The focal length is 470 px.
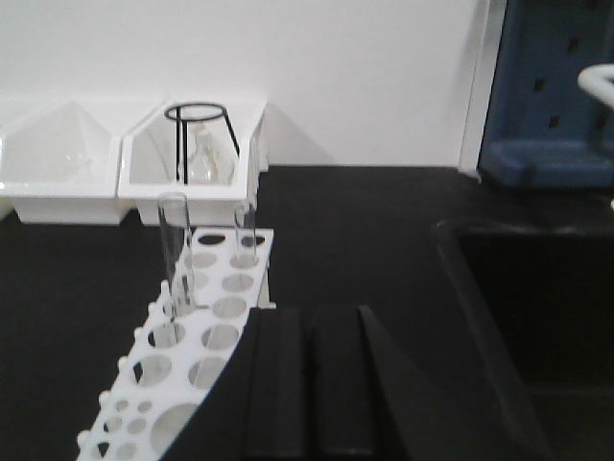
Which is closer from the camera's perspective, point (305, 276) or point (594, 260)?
point (305, 276)

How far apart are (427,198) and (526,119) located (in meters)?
0.195

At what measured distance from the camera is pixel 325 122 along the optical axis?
2.483 ft

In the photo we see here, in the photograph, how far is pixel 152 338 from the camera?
0.305 metres

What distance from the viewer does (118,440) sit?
241 mm

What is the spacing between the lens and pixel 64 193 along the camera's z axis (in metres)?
0.573

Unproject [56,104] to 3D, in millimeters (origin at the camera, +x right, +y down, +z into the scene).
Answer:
(-376, -166, 719)

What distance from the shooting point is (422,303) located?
48.0cm

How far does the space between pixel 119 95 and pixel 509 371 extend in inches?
26.05

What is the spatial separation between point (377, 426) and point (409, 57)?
27.36 inches

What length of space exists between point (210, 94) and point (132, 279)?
13.58 inches

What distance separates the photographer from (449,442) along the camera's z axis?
0.218 feet

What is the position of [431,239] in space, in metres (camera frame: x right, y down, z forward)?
(0.152, 0.030, 0.583)

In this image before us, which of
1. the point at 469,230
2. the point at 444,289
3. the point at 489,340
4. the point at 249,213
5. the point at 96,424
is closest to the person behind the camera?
the point at 96,424

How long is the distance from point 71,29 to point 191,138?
26.7 centimetres

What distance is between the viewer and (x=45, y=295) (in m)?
0.493

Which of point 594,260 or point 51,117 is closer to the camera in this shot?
point 594,260

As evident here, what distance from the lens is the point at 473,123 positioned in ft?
2.414

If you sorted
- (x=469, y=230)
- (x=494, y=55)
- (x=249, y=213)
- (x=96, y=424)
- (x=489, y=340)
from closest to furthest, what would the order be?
(x=96, y=424)
(x=249, y=213)
(x=489, y=340)
(x=469, y=230)
(x=494, y=55)

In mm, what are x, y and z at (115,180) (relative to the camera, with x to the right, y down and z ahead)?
(-231, -42, 576)

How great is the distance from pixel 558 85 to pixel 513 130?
83mm

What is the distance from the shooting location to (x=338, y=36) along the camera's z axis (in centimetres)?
69.5
